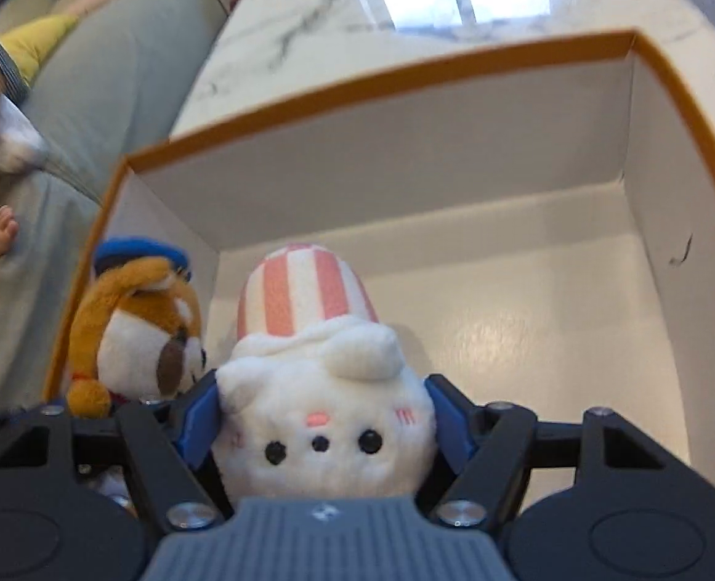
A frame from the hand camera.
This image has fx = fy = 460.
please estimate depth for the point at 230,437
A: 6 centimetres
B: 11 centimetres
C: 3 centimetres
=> B
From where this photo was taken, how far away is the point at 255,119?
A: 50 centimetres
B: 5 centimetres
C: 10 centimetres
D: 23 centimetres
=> D
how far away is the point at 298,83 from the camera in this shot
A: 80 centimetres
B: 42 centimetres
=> B
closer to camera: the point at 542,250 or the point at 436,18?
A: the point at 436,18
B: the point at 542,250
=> B
